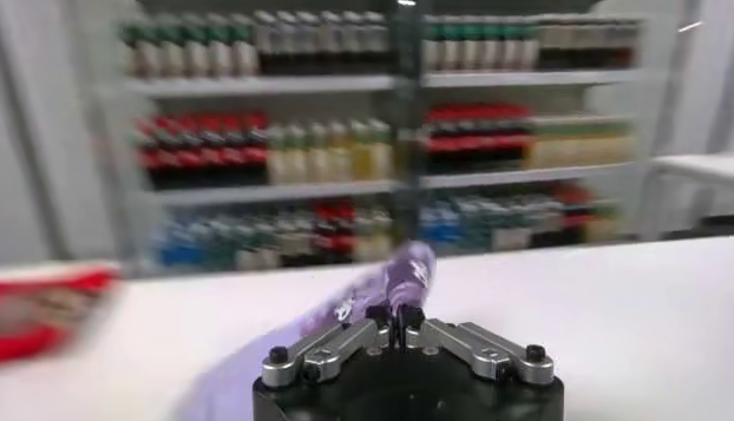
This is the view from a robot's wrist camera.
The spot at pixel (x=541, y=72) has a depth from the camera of 142 cm.
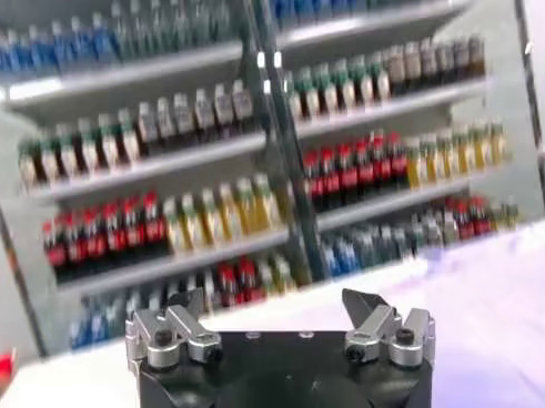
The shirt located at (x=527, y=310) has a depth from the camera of 37 cm.
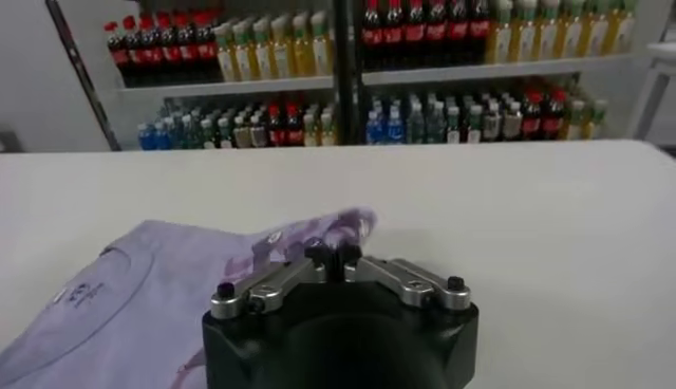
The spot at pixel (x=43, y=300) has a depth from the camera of 32 cm.
